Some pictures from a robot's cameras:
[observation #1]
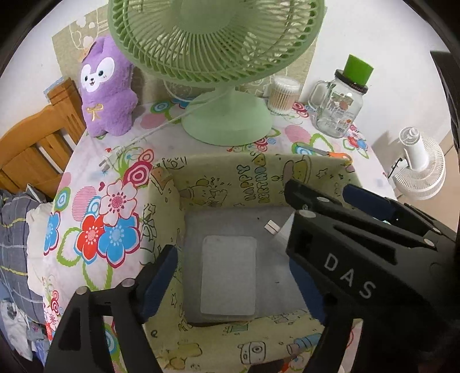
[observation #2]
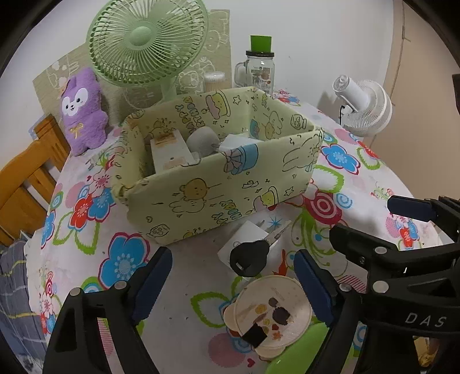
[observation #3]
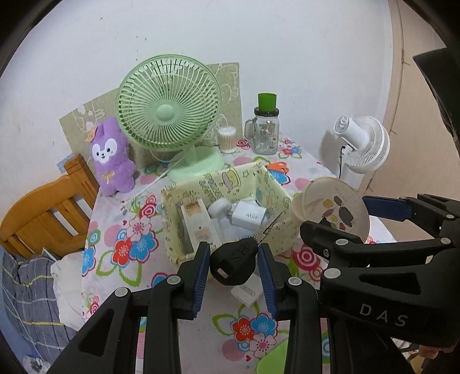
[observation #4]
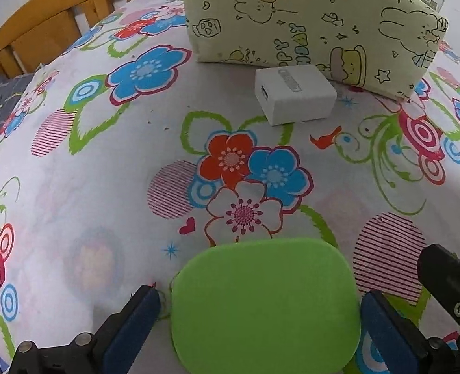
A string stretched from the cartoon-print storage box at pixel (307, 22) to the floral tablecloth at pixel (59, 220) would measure 8.6 in.
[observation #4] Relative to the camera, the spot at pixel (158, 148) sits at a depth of 6.1 in.
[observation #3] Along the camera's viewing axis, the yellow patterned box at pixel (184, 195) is 12.7 in out.
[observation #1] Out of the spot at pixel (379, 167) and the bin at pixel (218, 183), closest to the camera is the bin at pixel (218, 183).
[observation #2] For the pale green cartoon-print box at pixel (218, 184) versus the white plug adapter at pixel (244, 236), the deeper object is the white plug adapter.
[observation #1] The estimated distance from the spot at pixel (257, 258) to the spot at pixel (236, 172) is 4.0 in.
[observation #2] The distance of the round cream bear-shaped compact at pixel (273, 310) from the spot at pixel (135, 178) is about 7.0 in.
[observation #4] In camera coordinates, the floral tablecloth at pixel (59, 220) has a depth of 5.4 in.
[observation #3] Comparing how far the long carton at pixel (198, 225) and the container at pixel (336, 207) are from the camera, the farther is the long carton.
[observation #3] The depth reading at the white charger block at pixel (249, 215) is 12.7 in.
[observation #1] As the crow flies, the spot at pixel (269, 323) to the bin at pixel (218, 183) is 5.4 in.
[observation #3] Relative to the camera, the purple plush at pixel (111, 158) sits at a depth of 15.4 in.
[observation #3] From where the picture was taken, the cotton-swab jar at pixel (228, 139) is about 20.4 in away.
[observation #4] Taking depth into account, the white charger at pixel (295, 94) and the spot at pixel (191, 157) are 3.0 in apart.
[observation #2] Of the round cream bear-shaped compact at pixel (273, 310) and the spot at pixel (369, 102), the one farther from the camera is the spot at pixel (369, 102).
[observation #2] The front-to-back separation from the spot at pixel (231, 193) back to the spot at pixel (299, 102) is 10.6 in.
